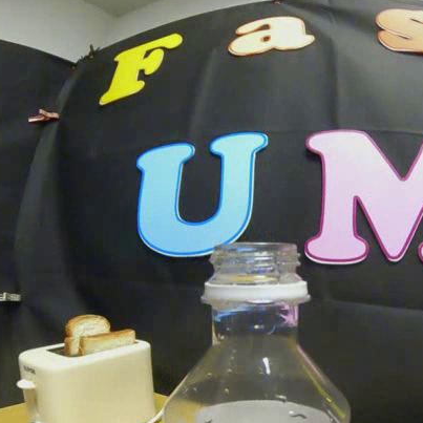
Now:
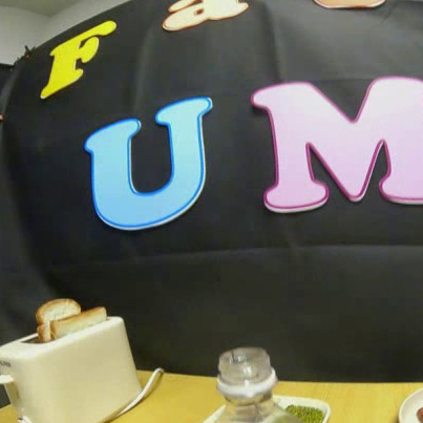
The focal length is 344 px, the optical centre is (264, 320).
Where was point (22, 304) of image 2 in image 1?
[49, 307]
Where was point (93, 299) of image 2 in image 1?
[122, 317]
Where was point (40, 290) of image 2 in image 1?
[69, 296]
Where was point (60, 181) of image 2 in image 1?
[107, 193]
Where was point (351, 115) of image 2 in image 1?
[401, 172]
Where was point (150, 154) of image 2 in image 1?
[200, 183]
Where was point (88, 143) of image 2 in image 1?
[140, 160]
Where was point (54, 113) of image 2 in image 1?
[110, 123]
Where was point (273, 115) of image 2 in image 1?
[326, 162]
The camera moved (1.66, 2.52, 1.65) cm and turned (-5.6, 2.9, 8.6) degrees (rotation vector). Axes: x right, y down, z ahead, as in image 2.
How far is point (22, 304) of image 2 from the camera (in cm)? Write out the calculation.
Same point in image 1: (49, 307)
Lens distortion: too large to triangulate
Depth by eye ≈ 81.7 cm
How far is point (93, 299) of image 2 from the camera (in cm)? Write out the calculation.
Same point in image 1: (122, 317)
Lens distortion: too large to triangulate
Depth by eye ≈ 72.8 cm
